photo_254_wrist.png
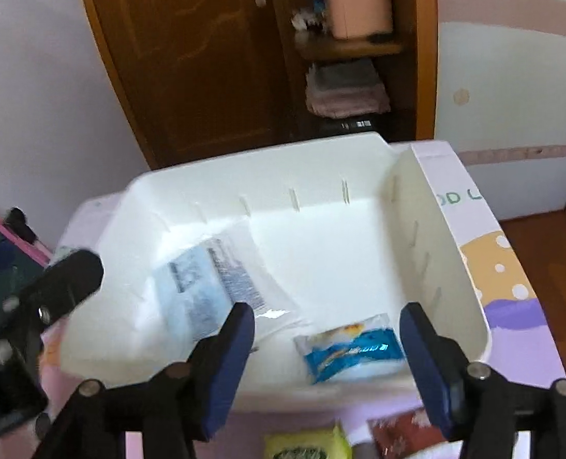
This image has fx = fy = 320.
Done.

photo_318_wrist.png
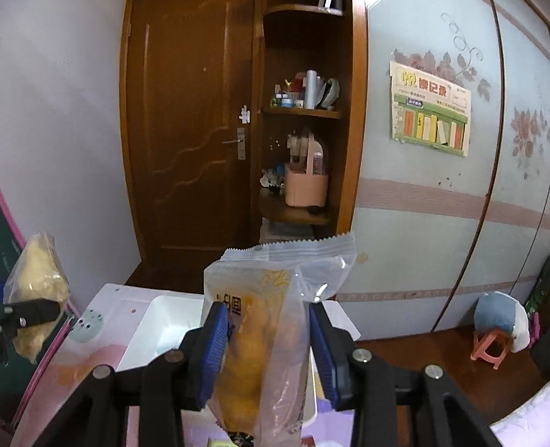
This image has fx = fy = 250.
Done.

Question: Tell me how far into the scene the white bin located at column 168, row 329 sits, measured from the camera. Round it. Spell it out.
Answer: forty-eight centimetres

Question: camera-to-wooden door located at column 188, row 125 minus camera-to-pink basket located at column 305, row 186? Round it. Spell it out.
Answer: thirty-two centimetres

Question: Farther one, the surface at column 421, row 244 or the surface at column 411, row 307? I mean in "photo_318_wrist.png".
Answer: the surface at column 411, row 307

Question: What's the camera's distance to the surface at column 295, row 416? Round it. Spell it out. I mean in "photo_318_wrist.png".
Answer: nine centimetres

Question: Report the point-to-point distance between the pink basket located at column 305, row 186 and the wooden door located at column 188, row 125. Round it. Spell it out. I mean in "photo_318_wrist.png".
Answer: eighty-four centimetres

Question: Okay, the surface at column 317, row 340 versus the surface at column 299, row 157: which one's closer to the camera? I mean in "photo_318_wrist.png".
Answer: the surface at column 317, row 340

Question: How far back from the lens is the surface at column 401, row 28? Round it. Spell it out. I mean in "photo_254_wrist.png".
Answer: sixty-eight centimetres

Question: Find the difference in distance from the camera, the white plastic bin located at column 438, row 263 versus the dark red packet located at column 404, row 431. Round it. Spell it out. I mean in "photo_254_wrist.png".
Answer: four centimetres

